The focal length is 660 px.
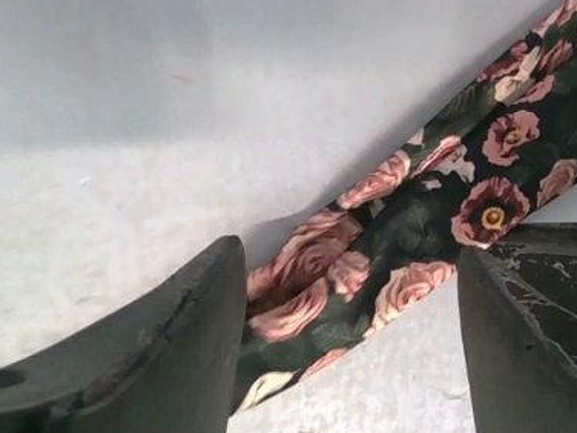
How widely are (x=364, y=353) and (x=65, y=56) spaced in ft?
0.419

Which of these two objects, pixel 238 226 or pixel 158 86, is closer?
pixel 158 86

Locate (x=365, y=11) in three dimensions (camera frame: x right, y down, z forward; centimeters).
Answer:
(2.0, -5.3, 16.7)

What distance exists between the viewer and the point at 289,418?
0.220 meters

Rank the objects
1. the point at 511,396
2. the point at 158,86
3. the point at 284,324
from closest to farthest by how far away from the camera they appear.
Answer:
the point at 511,396, the point at 158,86, the point at 284,324

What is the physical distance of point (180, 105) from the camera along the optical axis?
6.53 inches

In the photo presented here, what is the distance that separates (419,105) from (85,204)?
0.305ft

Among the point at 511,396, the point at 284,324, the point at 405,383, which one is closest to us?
the point at 511,396

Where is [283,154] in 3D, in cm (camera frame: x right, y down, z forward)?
(-0.1, -1.7, 17.9)

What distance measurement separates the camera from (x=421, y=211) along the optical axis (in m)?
0.186

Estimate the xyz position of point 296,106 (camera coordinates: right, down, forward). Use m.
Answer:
(0.003, -0.029, 0.174)

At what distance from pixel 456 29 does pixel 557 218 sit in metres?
0.079

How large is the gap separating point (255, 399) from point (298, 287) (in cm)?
3.6

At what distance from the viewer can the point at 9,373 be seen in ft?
0.274

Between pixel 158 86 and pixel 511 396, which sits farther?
pixel 158 86

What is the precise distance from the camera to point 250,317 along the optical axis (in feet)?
0.601

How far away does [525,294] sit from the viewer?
0.108m

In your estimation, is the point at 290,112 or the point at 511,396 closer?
the point at 511,396

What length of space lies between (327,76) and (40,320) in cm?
9.9

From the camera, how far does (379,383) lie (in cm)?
22.4

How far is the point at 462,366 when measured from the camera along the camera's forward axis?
231 mm

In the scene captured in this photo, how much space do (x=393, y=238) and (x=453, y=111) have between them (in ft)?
0.130

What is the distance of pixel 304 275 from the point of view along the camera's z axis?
0.184 meters
